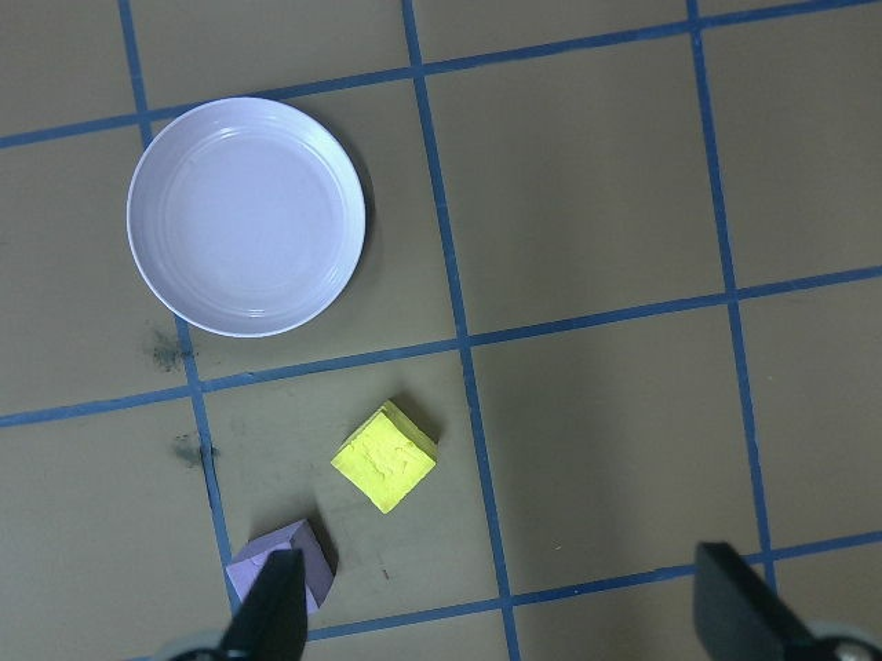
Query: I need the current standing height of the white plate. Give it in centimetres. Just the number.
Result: 2.1
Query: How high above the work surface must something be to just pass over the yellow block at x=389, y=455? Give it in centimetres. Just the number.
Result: 5.9
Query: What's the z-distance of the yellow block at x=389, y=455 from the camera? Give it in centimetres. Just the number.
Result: 51.0
